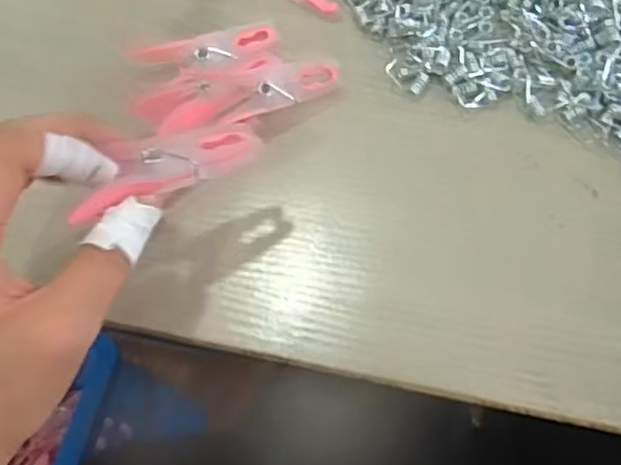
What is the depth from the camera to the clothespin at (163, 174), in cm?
26.9
